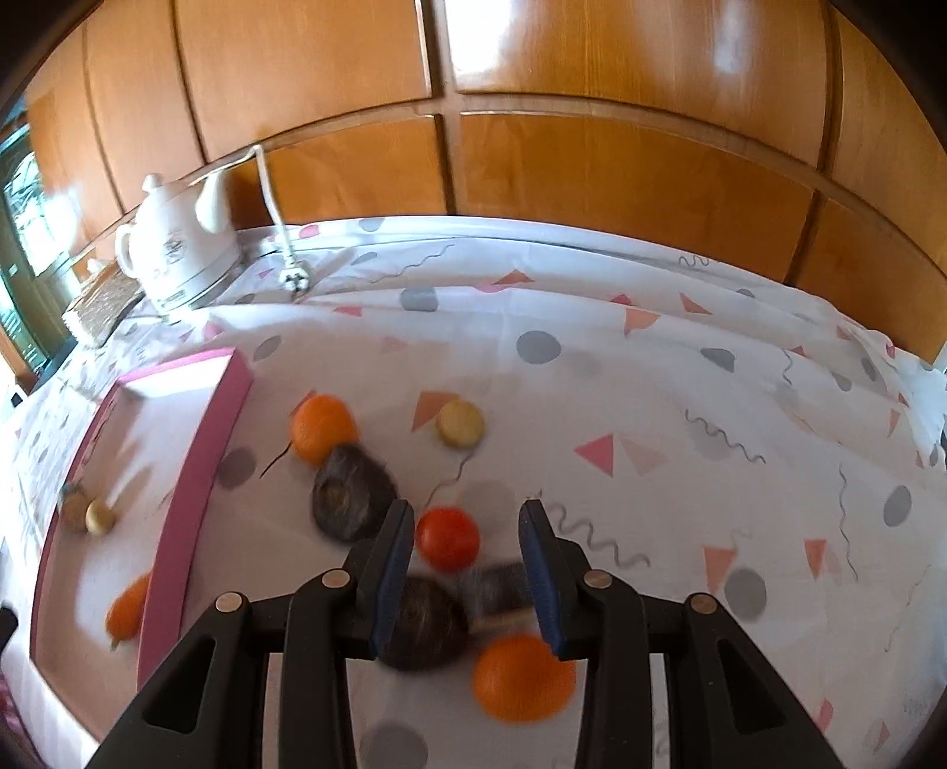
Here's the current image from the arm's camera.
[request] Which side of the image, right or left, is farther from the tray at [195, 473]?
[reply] right
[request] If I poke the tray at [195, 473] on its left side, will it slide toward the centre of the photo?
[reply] yes
